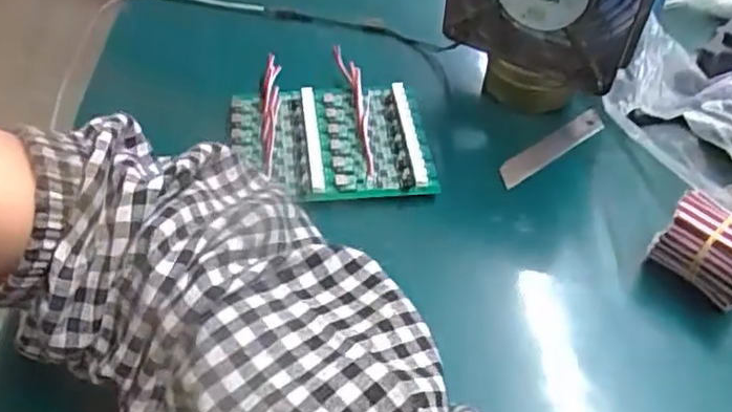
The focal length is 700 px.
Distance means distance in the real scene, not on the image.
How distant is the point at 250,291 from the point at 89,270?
0.062m

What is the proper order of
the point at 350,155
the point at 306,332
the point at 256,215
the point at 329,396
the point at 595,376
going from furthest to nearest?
the point at 350,155, the point at 595,376, the point at 256,215, the point at 306,332, the point at 329,396

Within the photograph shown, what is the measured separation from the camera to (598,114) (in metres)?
0.478

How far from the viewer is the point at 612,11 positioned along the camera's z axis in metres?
0.447

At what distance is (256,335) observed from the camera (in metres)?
0.254

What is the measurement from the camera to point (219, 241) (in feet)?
0.896

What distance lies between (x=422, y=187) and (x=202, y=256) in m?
0.189

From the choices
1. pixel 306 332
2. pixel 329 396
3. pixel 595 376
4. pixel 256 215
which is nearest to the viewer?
pixel 329 396

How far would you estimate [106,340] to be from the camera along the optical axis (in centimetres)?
28.2

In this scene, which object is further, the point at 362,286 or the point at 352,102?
the point at 352,102

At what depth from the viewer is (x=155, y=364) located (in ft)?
0.848

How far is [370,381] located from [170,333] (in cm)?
7.8

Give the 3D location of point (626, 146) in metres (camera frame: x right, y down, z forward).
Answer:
(0.175, -0.040, 0.485)

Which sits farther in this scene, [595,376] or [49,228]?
[595,376]

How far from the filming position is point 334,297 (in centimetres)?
27.5

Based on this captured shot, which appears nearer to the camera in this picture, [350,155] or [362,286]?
[362,286]

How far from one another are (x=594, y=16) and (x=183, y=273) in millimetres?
320

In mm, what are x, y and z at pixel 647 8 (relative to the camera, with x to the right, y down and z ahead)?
(166, -117, 431)

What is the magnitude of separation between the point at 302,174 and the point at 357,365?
0.682ft

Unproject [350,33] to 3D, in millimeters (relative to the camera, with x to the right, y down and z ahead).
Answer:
(-13, -137, 559)

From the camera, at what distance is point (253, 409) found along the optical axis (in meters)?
0.234

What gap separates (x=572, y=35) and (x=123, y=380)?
35.4cm

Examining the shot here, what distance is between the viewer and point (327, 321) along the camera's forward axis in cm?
26.3
